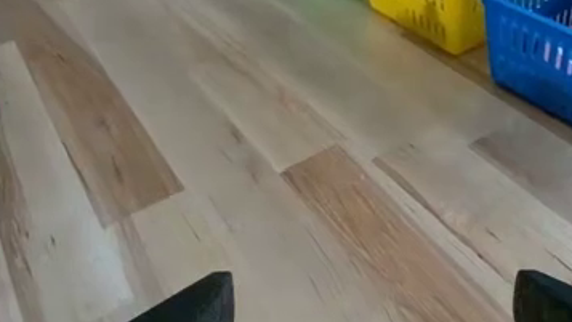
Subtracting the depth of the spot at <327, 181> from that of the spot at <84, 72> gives 10.8 centimeters.
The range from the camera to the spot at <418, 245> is 22.4 centimeters.
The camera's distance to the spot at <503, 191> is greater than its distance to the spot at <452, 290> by 3.6 centimeters.
